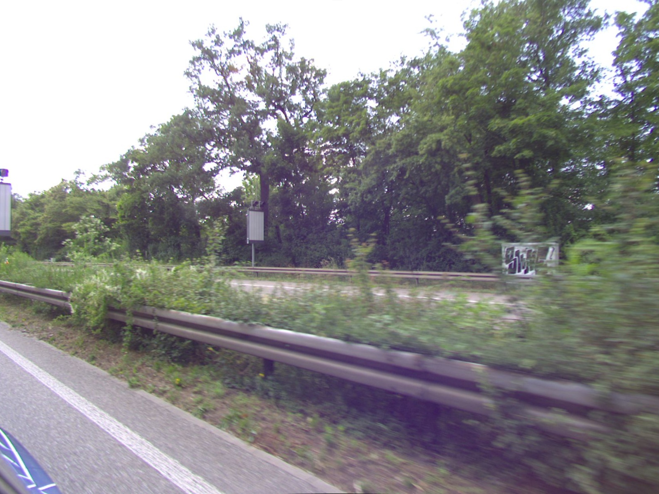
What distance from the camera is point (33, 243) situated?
220 feet

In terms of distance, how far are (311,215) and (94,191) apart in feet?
134

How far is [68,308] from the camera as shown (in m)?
9.12

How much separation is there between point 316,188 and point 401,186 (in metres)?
8.44

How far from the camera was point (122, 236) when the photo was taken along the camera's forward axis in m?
54.8

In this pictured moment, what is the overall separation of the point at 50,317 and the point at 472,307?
34.8 ft

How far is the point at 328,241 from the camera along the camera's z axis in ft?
88.4

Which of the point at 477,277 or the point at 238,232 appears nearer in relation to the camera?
the point at 477,277

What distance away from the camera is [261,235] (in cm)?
2975

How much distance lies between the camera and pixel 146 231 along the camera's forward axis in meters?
47.8

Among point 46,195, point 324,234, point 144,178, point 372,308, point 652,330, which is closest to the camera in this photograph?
point 652,330

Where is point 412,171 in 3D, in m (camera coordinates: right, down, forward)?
(4.01, -3.52, 19.70)

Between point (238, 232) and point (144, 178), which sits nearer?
point (238, 232)

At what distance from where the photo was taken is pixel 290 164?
28923mm

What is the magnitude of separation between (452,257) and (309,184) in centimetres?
1161

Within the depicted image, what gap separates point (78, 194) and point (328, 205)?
48906 mm

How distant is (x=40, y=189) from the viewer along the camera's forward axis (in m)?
75.0

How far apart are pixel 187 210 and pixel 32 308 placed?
99.2 ft

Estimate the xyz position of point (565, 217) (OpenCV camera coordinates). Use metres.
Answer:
(10.42, -1.27, 17.85)

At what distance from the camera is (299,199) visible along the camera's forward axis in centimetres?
2712

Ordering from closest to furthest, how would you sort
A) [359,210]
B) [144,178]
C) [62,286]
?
[62,286] → [359,210] → [144,178]

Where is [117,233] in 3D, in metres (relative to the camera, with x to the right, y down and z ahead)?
(-28.00, -1.74, 55.05)

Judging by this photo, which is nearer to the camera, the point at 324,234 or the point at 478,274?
the point at 478,274
